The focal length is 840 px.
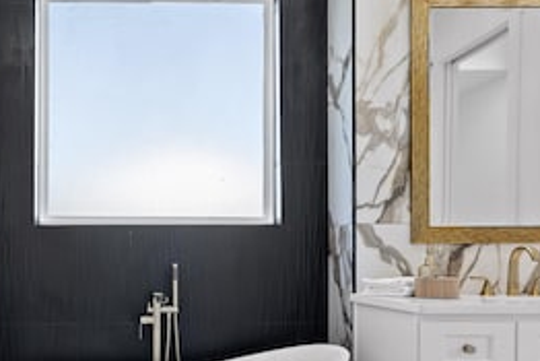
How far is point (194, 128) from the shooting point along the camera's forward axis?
372cm

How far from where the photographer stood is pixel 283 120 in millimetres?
3660

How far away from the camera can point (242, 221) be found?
365 centimetres

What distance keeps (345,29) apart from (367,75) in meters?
0.24

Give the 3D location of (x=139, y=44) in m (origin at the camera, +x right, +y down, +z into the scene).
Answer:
(-0.58, -0.60, 3.72)

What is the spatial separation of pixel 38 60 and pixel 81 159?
460 mm

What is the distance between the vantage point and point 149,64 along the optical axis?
12.2 ft

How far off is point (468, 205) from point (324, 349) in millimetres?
793

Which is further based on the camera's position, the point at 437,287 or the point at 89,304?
the point at 89,304

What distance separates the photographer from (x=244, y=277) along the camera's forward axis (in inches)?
140

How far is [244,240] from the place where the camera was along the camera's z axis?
11.7 ft

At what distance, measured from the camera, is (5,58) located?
3471 mm

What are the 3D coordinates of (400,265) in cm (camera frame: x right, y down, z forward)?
(48, 32, 325)

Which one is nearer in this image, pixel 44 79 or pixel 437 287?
pixel 437 287

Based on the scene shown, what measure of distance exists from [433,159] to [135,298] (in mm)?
1304

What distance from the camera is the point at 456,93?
10.9ft

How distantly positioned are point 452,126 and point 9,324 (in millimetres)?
1929

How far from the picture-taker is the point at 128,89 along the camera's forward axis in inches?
146

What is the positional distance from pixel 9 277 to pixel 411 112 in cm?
174

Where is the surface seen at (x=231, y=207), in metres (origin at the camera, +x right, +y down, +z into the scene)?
(-0.17, 0.12, 3.69)
